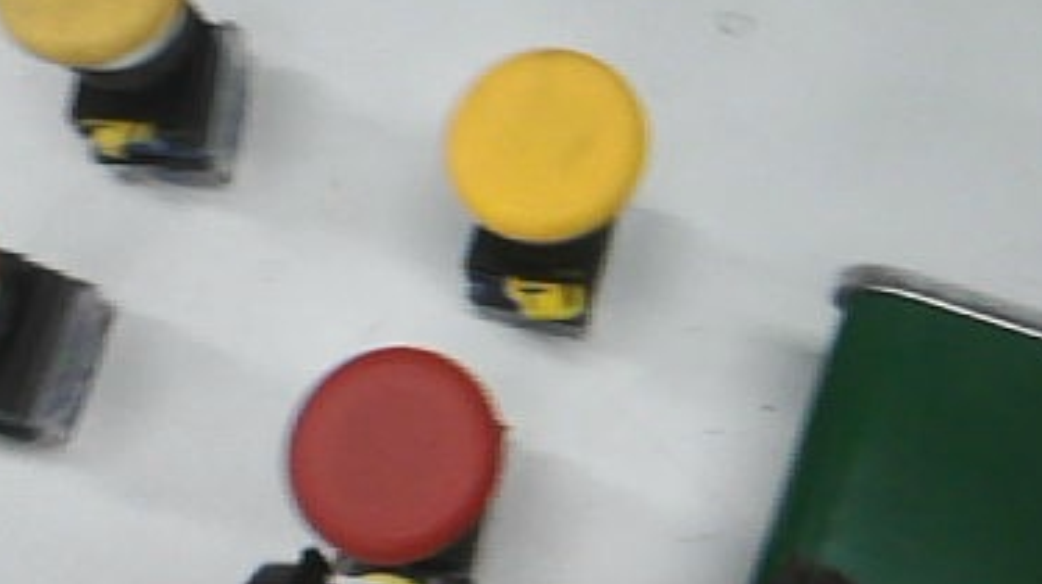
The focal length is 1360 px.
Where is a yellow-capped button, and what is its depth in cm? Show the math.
Position in the image: (551, 129)
Edge pixels: (448, 146), (646, 146)
Size in the image = 646 - 448 = 198 px
True size: about 3.7 cm
Depth = focal length * true size / size in the image = 1360 * 3.7 / 198 = 25.4 cm
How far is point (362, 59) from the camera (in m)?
0.339
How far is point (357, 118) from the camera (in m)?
0.335
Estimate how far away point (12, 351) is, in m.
0.281
